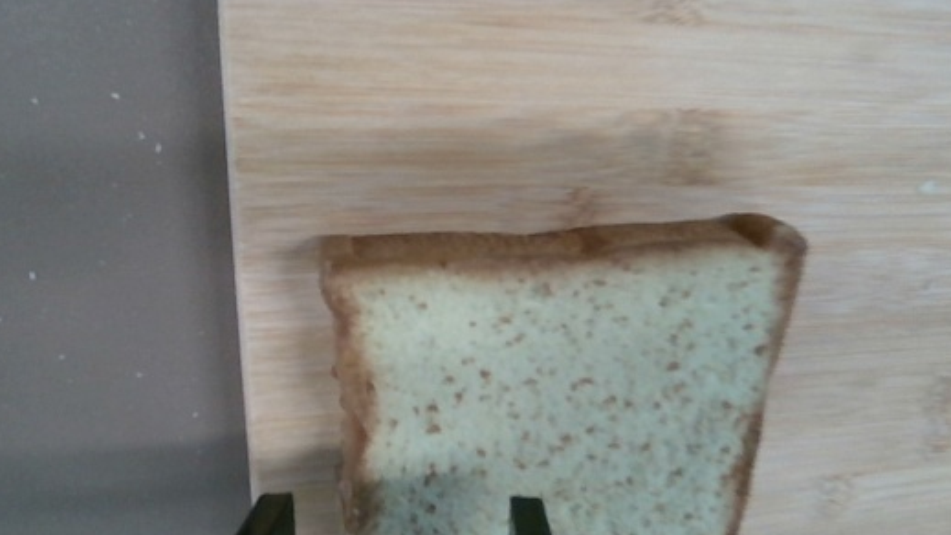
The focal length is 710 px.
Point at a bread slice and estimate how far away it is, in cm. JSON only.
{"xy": [583, 371], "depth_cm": 16.3}
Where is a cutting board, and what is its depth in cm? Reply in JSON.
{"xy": [424, 77], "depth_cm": 15.5}
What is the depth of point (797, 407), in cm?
21.0
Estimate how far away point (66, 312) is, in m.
0.17
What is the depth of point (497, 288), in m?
0.15
